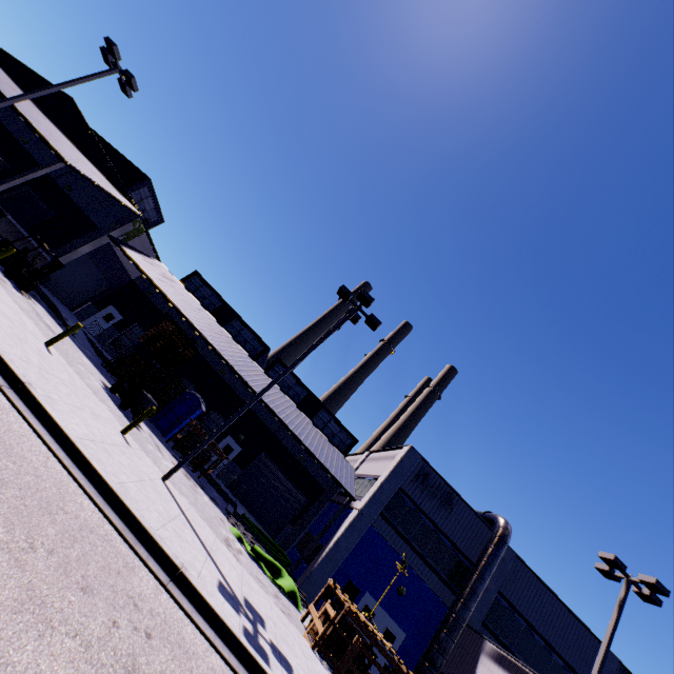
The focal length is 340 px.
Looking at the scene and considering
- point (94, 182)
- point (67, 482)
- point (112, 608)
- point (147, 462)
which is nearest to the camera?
point (112, 608)

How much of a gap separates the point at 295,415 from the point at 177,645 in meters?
20.1

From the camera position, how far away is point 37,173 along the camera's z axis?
17.2 meters

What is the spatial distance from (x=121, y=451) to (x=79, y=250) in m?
19.1

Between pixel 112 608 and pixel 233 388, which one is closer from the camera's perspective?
pixel 112 608

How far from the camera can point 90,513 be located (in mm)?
5887

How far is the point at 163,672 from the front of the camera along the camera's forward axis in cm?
436

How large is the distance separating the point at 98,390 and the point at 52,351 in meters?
3.17

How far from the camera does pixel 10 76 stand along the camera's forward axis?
25688mm

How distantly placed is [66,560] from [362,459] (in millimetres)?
25526

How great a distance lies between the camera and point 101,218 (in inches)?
920

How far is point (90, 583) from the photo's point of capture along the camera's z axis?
14.6 ft

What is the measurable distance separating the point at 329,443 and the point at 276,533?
7295mm

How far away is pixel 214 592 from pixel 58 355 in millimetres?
9833

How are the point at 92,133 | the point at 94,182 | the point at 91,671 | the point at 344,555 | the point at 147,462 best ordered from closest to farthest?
1. the point at 91,671
2. the point at 147,462
3. the point at 344,555
4. the point at 94,182
5. the point at 92,133

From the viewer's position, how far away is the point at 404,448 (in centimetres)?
2177

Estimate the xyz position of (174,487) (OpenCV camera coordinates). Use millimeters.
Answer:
(-5979, 5514, 12383)

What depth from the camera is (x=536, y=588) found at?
20250mm

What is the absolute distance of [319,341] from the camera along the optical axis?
13.9 metres

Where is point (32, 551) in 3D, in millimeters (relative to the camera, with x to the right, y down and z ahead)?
(-3626, 2549, 4008)

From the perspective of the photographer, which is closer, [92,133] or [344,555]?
[344,555]

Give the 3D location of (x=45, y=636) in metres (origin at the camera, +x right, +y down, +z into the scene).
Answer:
(-2.85, 2.93, 3.29)

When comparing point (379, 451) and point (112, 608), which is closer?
point (112, 608)
